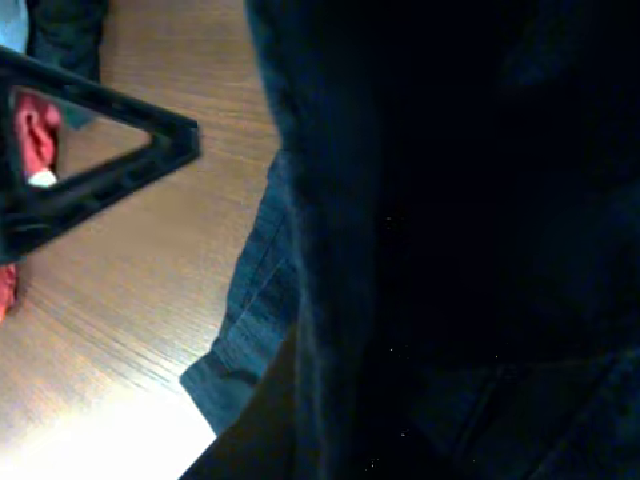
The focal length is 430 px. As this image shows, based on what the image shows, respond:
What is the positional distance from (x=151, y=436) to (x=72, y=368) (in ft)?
0.347

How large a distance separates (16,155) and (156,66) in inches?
8.10

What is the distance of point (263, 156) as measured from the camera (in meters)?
0.254

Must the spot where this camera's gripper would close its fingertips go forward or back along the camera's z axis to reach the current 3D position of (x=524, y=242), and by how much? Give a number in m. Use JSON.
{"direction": "forward", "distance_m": 0.078}

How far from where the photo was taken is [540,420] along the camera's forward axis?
16.7cm

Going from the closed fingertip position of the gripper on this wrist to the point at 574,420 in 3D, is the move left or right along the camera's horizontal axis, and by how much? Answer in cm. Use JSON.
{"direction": "right", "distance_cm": 9.6}

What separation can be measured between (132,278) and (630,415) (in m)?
0.296

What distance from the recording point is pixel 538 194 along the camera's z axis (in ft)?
0.564

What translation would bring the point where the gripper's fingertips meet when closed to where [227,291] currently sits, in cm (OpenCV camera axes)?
(-5.6, -0.4, 16.7)

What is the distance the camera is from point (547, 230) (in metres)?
0.170

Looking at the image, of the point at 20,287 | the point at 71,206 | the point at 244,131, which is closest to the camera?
the point at 71,206

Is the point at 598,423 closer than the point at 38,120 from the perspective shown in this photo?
Yes

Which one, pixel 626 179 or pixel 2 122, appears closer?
pixel 2 122

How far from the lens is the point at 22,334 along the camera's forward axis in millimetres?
395

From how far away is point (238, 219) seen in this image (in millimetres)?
261

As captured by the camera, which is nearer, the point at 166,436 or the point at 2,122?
the point at 2,122

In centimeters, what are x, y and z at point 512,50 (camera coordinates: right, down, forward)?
(8.0, -7.9, 17.8)

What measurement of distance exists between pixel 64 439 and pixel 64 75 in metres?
0.320

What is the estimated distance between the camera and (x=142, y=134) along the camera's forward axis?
0.317m

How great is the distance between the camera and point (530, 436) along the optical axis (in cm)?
16.8

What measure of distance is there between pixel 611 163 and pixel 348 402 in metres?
0.154

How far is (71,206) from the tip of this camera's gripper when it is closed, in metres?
0.114

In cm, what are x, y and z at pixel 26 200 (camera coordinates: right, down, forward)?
(-9.5, -1.3, 13.9)

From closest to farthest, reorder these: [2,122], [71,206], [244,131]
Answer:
1. [2,122]
2. [71,206]
3. [244,131]

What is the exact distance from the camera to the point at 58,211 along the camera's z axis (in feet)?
0.484

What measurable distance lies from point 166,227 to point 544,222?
232mm

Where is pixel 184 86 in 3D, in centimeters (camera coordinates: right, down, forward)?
(-9.3, -10.6, 29.6)
